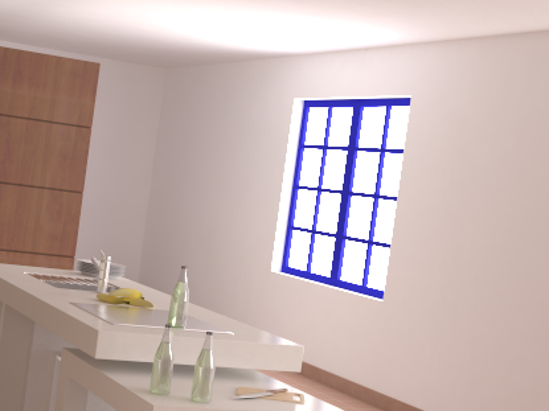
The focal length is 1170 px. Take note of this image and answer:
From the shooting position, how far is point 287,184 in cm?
970

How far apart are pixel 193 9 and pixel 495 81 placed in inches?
80.1

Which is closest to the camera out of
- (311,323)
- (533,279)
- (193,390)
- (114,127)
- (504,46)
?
(193,390)

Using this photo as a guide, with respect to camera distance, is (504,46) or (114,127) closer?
(504,46)

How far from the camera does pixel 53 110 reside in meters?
7.00

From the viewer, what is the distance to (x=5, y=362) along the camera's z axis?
526 cm

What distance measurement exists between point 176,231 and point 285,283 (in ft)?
7.87

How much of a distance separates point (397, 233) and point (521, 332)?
1.48 metres

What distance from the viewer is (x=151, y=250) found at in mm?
12112

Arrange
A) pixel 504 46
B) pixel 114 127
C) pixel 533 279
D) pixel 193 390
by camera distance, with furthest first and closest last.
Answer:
1. pixel 114 127
2. pixel 504 46
3. pixel 533 279
4. pixel 193 390

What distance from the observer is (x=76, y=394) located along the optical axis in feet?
14.7

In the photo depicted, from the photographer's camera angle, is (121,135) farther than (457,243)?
Yes

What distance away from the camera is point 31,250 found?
7002mm

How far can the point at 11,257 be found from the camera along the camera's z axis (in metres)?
6.95

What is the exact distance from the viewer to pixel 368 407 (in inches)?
314

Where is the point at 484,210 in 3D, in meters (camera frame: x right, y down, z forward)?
(1.28, 0.03, 7.28)

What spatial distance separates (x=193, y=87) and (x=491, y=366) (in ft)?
17.8

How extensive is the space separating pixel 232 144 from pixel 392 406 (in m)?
3.53

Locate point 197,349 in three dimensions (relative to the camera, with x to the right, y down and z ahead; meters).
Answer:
(-0.28, 0.52, 4.23)

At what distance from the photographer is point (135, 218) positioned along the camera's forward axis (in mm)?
12295

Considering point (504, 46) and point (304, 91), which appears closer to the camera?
point (504, 46)

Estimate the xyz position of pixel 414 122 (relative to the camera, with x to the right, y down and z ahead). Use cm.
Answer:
(95, -57, 807)

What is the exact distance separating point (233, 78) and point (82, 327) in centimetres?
677
